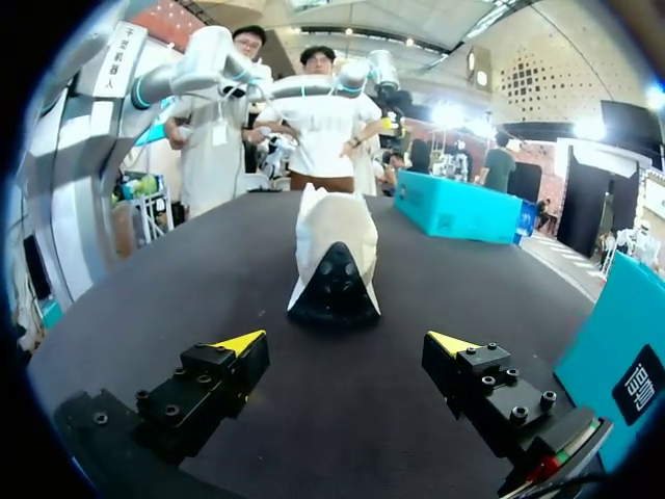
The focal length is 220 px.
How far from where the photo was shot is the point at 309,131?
106.4 centimetres

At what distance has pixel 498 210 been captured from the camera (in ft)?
1.561

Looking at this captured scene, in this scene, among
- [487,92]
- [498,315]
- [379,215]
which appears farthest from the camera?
[487,92]

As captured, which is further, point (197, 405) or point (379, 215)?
point (379, 215)

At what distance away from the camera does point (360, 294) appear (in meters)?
0.196

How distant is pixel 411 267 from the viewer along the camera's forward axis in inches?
13.26

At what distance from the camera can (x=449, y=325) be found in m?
0.212

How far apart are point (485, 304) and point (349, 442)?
245 mm

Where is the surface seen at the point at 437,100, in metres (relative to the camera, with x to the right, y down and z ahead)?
(2.440, -4.170, 4.412)

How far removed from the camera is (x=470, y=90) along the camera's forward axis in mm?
4005

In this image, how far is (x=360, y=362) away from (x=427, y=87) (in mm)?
6587

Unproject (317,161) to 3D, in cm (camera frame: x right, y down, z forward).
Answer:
(-16.8, -53.4, 115.6)

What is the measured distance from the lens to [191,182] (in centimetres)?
80.4

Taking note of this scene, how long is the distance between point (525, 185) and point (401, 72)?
4.473 metres

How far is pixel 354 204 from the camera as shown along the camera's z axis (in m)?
0.180

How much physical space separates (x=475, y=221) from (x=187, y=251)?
64.7 centimetres

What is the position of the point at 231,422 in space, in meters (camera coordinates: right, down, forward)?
(-0.078, 0.112, 0.099)

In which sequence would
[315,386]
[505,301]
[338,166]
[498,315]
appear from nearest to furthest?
[315,386], [498,315], [505,301], [338,166]

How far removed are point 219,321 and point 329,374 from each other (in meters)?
0.124

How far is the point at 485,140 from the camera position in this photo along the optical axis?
4466 mm

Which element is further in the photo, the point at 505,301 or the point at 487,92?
the point at 487,92

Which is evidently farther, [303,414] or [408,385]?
[408,385]

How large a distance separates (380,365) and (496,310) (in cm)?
18.6
